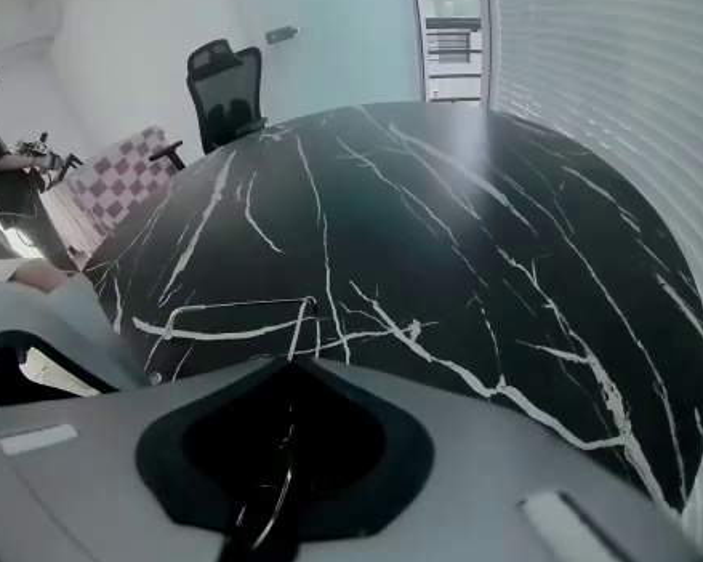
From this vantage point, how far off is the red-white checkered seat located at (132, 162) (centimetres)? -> 82.3 centimetres.
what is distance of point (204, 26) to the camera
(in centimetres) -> 81.0 centimetres.
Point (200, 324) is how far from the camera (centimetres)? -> 17.4 centimetres.
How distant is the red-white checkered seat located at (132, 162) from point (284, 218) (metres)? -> 1.305 metres.
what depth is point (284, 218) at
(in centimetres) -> 24.9 centimetres.
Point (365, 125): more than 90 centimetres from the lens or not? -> No.
